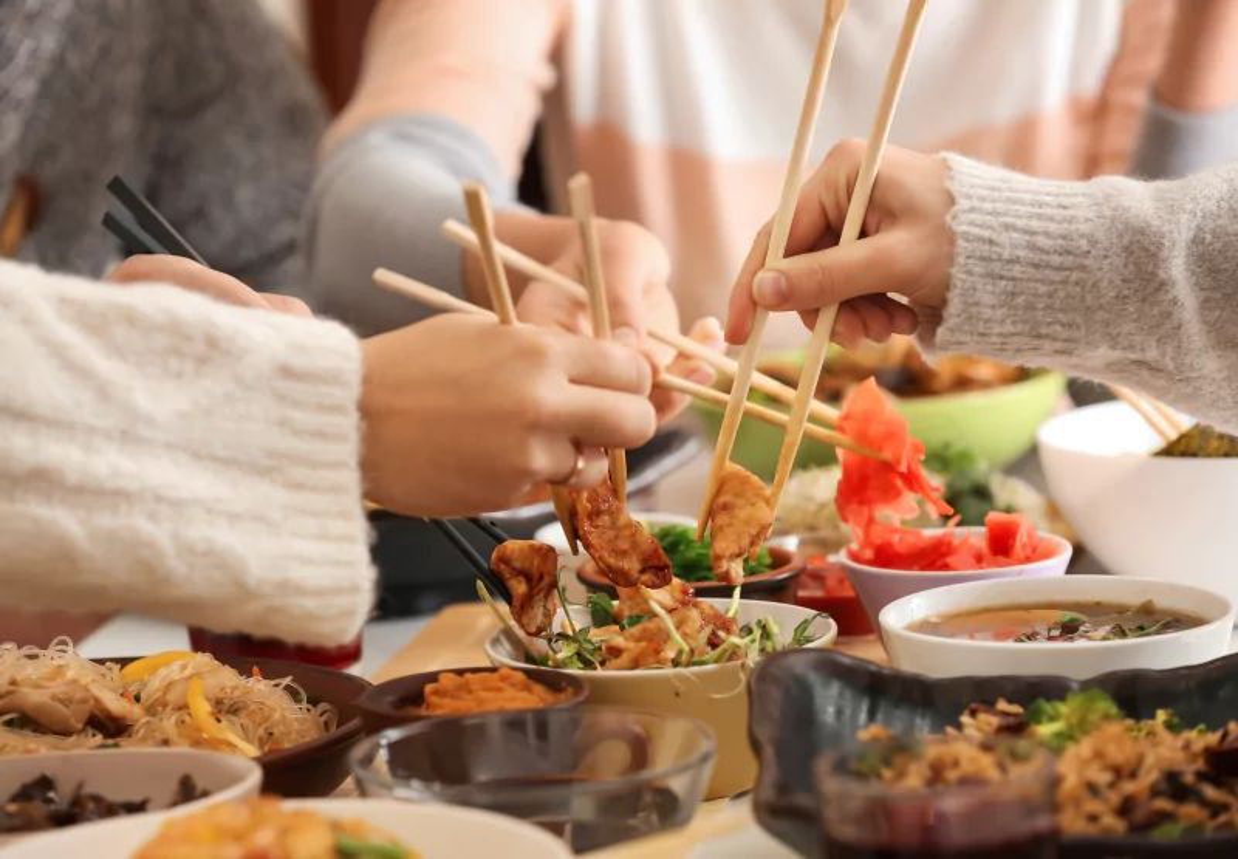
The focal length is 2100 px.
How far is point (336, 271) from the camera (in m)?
1.348
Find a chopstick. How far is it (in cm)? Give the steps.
Location: (658, 381)
Endpoints: (375, 274), (881, 455)
Apparent size = sqrt((881 - 375)^2 + (455 - 274)^2) = 537 px
Actual size: about 20.1 cm
Depth = focal length * actual size / apparent size = 2100 * 20.1 / 537 = 78.6 cm
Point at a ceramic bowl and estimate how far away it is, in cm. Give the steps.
Location: (690, 689)
Endpoints: (492, 661), (833, 643)
Apparent size = sqrt((833 - 492)^2 + (661 - 643)^2) = 341 px
Actual size: about 11.5 cm
Depth = focal length * actual size / apparent size = 2100 * 11.5 / 341 = 70.8 cm
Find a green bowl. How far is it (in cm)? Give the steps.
Location: (926, 421)
Endpoints: (712, 437), (1053, 409)
Apparent size = sqrt((1053 - 712)^2 + (437 - 409)^2) = 342 px
Actual size: about 19.9 cm
Depth = focal length * actual size / apparent size = 2100 * 19.9 / 342 = 122.2 cm
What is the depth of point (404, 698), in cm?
70.1
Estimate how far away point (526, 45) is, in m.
1.528
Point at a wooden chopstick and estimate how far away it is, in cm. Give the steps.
Location: (663, 338)
Endpoints: (443, 226), (836, 418)
Apparent size = sqrt((836 - 443)^2 + (418 - 226)^2) = 437 px
Actual size: about 17.6 cm
Depth = focal length * actual size / apparent size = 2100 * 17.6 / 437 = 84.6 cm
